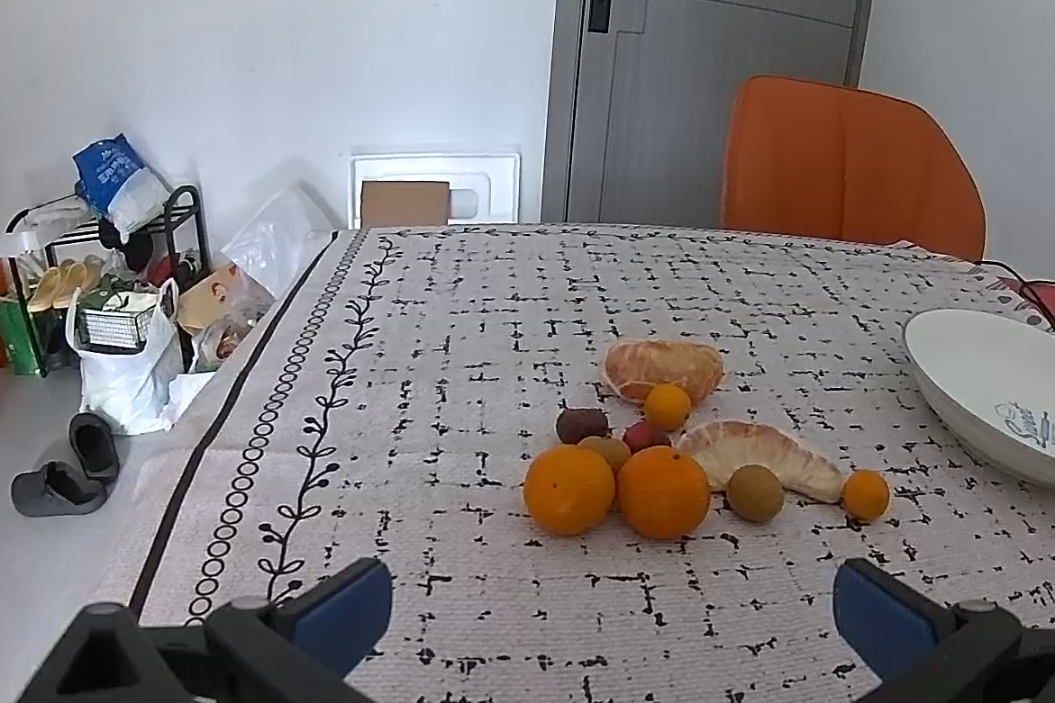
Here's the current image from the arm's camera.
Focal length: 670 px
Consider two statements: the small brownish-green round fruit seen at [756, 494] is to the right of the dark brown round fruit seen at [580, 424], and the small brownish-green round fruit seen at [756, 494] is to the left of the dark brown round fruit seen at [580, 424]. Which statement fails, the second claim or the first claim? the second claim
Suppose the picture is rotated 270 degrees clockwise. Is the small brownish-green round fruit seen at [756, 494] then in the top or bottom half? top
